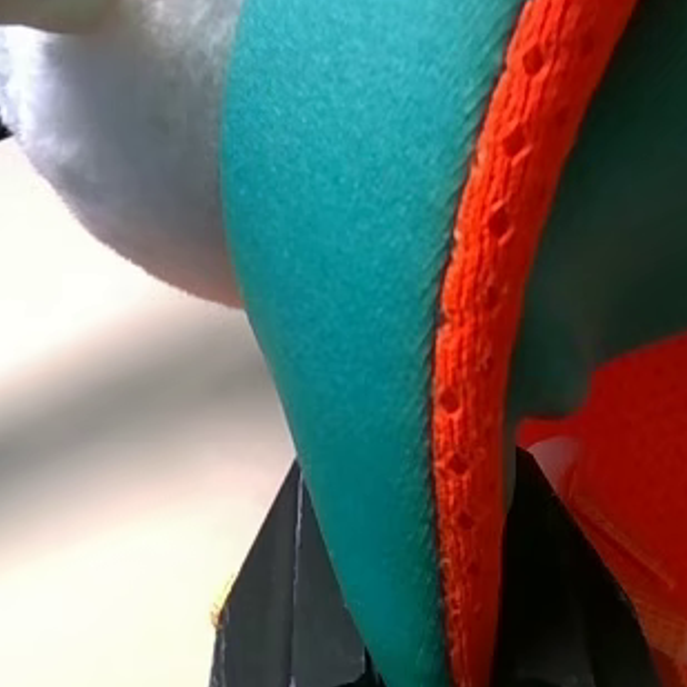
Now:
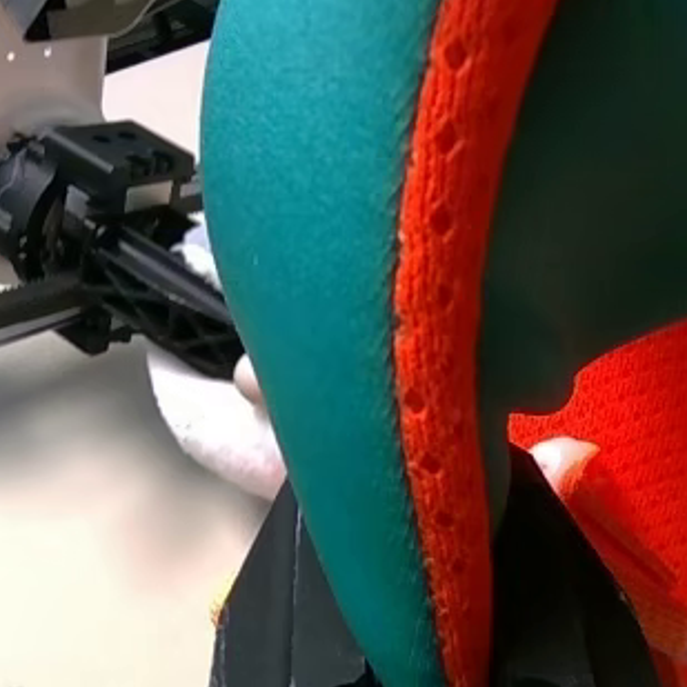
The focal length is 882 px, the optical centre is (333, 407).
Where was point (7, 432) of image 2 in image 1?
out of view
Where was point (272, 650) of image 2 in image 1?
on the gripper
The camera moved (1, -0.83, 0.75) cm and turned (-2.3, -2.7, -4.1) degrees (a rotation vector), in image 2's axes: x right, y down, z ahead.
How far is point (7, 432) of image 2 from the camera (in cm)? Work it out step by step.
Match in image 1: out of view, so can't triangulate
Depth by eye ≈ 38.0 cm
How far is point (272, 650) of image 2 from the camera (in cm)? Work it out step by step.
Match in image 1: it moves with the camera, so can't triangulate
Depth by eye ≈ 8.3 cm
